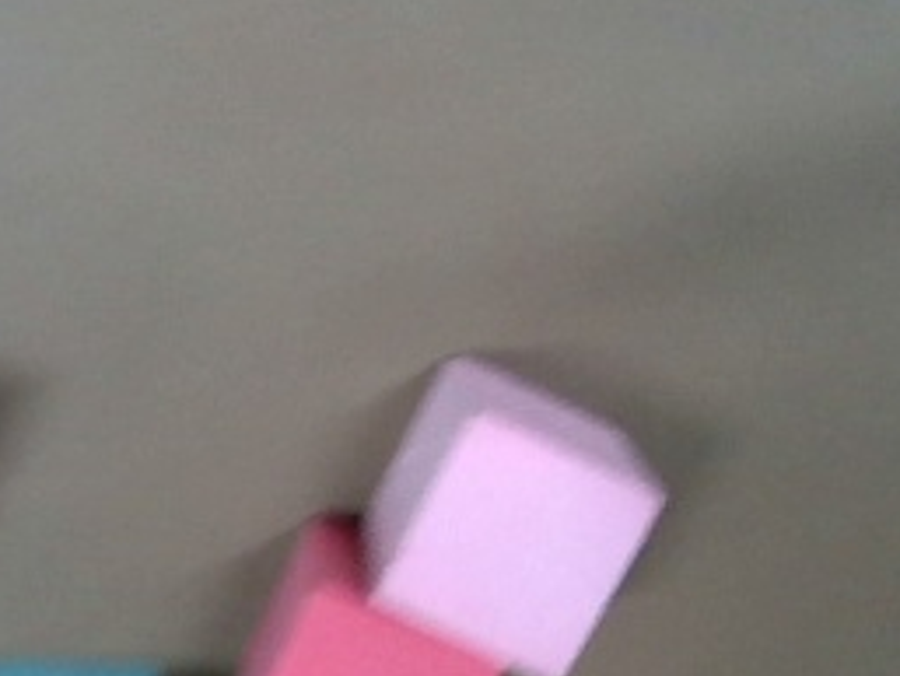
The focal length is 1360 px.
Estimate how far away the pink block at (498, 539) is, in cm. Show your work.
Physical span ≈ 7.8 cm
Opposite edges: (448, 640), (566, 405)
Span in the image = √((566 - 448)² + (640 - 405)²) = 263 px
Depth = focal length × physical span / span in the image = 1360 × 7.8 / 263 = 40.3 cm
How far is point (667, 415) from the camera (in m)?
0.431
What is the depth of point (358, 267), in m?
0.423
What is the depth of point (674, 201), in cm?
41.8
